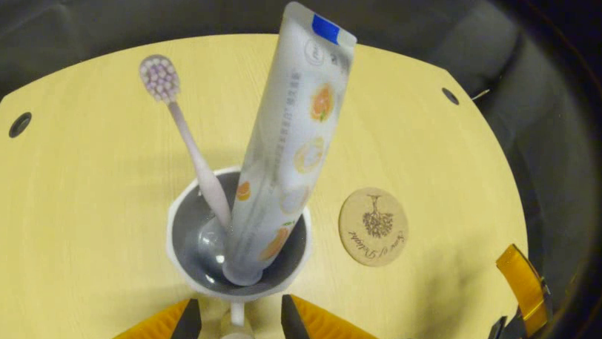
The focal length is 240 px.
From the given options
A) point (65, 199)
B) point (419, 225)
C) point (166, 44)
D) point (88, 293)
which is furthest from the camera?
point (166, 44)

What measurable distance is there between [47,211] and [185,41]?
0.362m

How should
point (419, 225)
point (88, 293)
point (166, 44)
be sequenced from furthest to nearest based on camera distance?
point (166, 44), point (419, 225), point (88, 293)

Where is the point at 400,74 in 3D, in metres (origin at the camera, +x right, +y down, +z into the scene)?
(0.207, -0.209, 0.396)

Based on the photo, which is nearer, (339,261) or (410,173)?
(339,261)

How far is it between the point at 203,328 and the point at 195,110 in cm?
24.6

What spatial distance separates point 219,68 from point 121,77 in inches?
5.77

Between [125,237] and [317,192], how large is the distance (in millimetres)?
181

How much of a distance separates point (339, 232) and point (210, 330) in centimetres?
14.9

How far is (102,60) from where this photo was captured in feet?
0.844

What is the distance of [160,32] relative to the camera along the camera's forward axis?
33.4 centimetres

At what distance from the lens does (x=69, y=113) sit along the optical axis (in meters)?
0.192

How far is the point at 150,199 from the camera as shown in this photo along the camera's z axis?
172mm

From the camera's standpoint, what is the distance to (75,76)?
22.8cm

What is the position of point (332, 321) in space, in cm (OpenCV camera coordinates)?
(2.4, 8.9, 10.1)

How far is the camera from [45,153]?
0.155 metres

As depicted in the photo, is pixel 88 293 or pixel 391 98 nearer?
pixel 88 293

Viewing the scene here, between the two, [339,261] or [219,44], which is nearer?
[339,261]

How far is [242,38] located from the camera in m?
0.342

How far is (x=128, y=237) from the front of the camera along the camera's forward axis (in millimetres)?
149

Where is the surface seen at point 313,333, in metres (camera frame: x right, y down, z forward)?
(0.013, 0.088, 0.089)

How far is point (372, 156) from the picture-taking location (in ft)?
0.856

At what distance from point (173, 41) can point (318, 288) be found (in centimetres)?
45.6
